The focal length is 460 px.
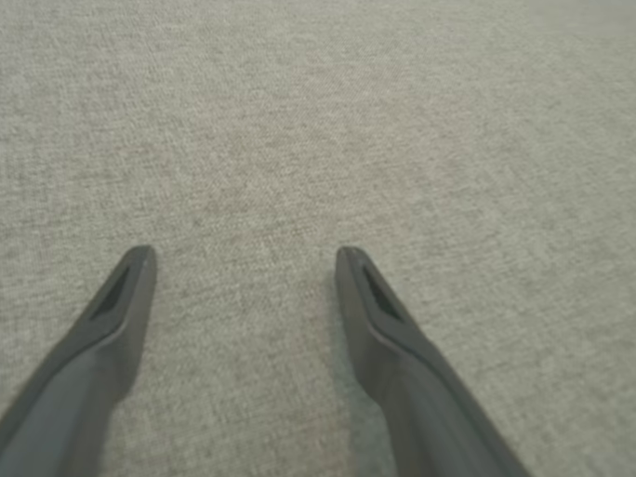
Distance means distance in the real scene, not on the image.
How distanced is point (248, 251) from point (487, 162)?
0.087 metres

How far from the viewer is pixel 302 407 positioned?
8.7cm

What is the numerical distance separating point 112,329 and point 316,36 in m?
0.153

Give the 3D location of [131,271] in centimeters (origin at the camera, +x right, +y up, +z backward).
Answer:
(-3.7, -0.6, -8.5)

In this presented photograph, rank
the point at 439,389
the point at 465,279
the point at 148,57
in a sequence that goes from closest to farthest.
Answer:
1. the point at 439,389
2. the point at 465,279
3. the point at 148,57

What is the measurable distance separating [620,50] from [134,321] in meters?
0.275

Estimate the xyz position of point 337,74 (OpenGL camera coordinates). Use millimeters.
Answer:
(7, 59, -167)

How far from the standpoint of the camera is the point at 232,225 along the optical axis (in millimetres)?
109

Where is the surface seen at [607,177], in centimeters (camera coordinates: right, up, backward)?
(9.3, 2.0, -16.5)

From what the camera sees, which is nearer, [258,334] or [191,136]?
[258,334]

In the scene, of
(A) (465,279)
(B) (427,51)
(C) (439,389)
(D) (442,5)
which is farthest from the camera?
(D) (442,5)

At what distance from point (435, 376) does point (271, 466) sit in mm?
32

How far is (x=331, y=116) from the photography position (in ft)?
0.489

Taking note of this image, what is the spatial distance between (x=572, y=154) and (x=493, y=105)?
3.1 cm

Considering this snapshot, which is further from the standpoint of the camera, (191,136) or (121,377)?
(191,136)

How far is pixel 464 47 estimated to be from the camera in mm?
208

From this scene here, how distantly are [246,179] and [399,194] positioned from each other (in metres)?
0.043

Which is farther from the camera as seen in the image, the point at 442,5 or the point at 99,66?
the point at 442,5

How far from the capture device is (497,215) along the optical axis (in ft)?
0.452

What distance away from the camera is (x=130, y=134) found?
0.121 meters

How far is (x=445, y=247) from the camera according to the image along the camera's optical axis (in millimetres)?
124

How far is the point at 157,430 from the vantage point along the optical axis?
0.077 m

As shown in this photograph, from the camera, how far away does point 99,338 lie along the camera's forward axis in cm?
7.0
